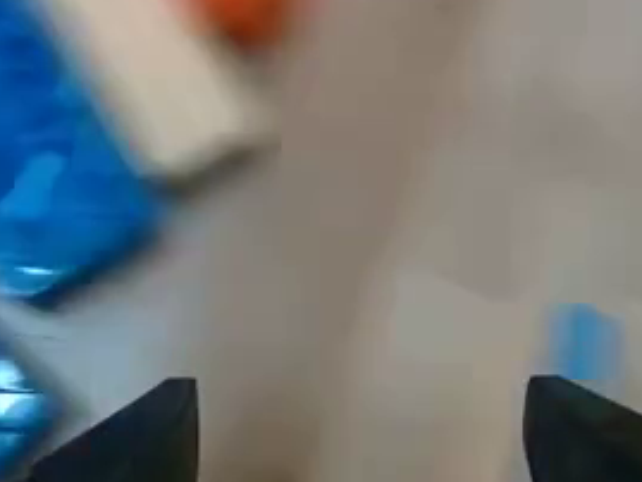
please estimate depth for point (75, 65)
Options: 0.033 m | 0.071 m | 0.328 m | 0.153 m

0.153 m

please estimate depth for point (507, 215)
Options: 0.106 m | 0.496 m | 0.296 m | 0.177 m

0.177 m

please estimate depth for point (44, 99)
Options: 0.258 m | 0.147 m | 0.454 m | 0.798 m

0.147 m

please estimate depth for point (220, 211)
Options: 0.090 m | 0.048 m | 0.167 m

0.167 m

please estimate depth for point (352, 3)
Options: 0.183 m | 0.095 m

0.183 m

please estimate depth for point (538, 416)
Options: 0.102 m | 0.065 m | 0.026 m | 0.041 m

0.102 m

